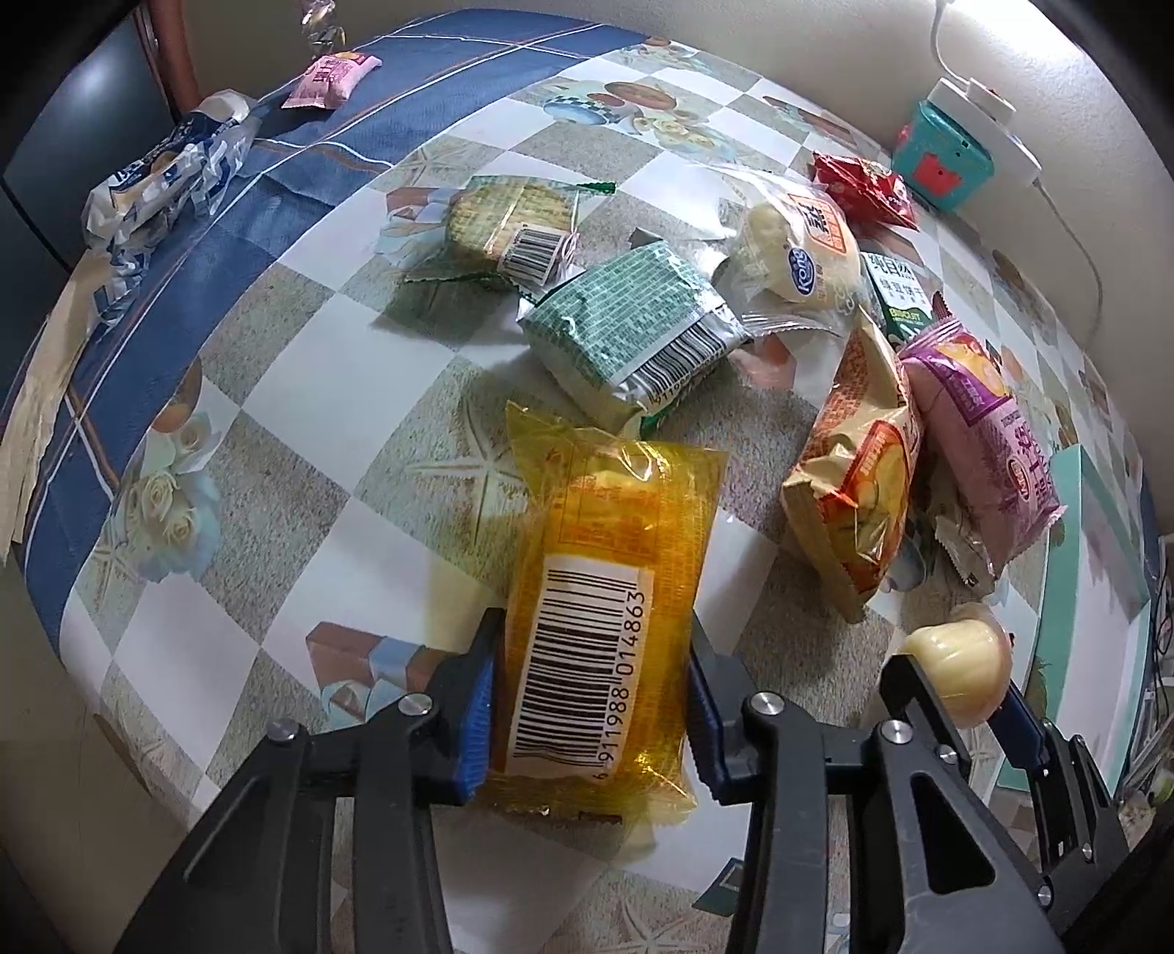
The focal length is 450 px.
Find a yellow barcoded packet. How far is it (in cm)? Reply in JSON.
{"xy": [588, 693], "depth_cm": 8.6}
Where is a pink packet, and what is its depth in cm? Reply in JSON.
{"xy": [943, 356], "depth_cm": 12.9}
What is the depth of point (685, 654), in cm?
9.3
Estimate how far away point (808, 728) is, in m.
0.07
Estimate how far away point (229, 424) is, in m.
0.13
